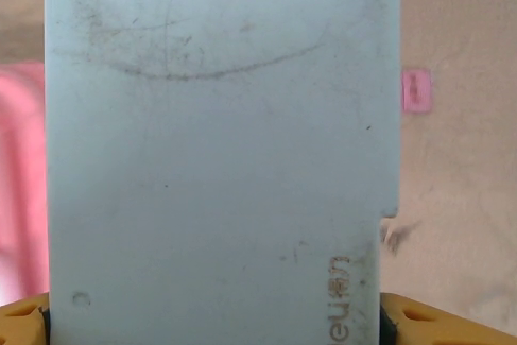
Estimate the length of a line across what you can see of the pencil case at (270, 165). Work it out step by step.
True size ≈ 5.9 cm
Edges: (48, 165), (398, 165)
Size in the image = 398 - 48 = 350 px
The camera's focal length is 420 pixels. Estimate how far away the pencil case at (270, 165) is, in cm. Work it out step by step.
Depth = focal length * true size / size in the image = 420 * 5.9 / 350 = 7.1 cm
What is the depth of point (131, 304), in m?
0.070
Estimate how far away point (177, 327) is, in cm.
7.0
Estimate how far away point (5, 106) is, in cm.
25.0
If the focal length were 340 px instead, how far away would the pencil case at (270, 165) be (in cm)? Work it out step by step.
Depth = focal length * true size / size in the image = 340 * 5.9 / 350 = 5.7 cm
